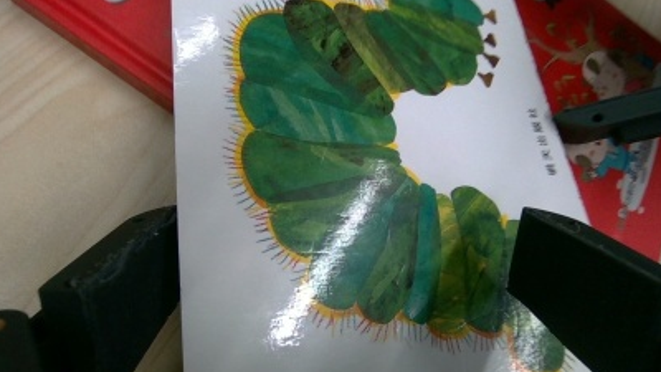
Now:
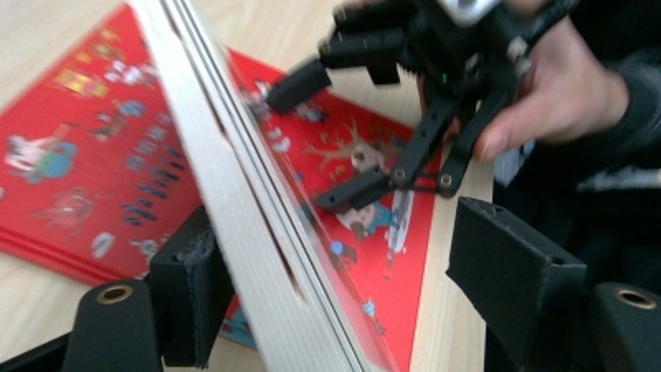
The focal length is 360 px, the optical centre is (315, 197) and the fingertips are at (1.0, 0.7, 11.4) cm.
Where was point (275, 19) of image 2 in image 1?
out of view
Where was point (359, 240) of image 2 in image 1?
[585, 180]
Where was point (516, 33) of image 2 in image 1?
out of view
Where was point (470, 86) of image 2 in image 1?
out of view
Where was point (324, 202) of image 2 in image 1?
[580, 119]
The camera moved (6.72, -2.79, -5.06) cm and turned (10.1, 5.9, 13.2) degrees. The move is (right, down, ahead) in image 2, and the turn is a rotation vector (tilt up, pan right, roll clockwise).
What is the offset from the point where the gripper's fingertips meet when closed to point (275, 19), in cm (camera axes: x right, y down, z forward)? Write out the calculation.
Same point in image 1: out of view, so can't triangulate
Estimated depth ≈ 29.6 cm
Right of the camera = (x − centre x) × depth ÷ focal length = (275 − 315) × 29.6 ÷ 360 = -3.3 cm
Down from the camera = (y − centre y) × depth ÷ focal length = (19 − 197) × 29.6 ÷ 360 = -14.6 cm
Offset = (right, down, depth) − fingertips = (-3.3, -14.6, 29.6) − (1.0, 0.7, 11.4) = (-4.3, -15.3, 18.2) cm
Between the fingers? no
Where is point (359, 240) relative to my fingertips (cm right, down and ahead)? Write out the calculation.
Same point in image 1: (585, 180)
Lens distortion: small
Without the rotation = (585, 180) rotated by (-10.1, -5.9, -13.2) degrees = (527, 189)
Disparity in x = 527 − 359 = 168 px
Pixels from centre = 527 − 315 = 212 px
Depth = (focal length × move right − pixels from centre × move ahead) ÷ disparity = (360 × 6.72 − 212 × (-5.06)) ÷ 168 = (2419.2 − (-1072.72)) ÷ 168 = 3491.92 ÷ 168 = 20.8 cm
Right of the camera = (x − centre x) × depth ÷ focal length = (359 − 315) × 20.8 ÷ 360 = 2.5 cm
Down from the camera = (y − centre y) × depth ÷ focal length = (240 − 197) × 20.8 ÷ 360 = 2.5 cm
Offset = (right, down, depth) − fingertips = (2.5, 2.5, 20.8) − (1.0, 0.7, 11.4) = (1.5, 1.8, 9.4) cm
Between the fingers? no
